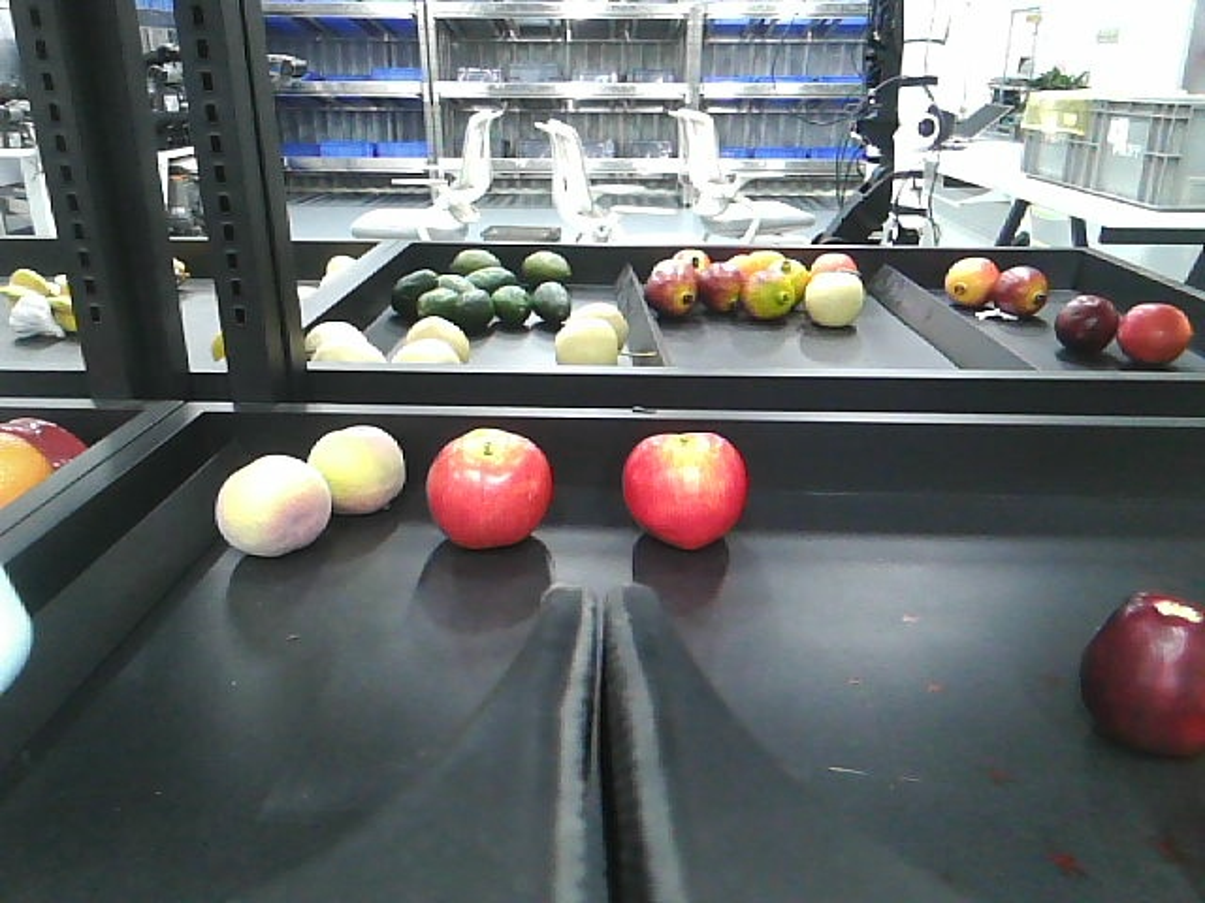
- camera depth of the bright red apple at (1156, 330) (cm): 112.6
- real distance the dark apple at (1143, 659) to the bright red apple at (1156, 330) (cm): 78.0
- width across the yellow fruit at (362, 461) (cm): 6.8
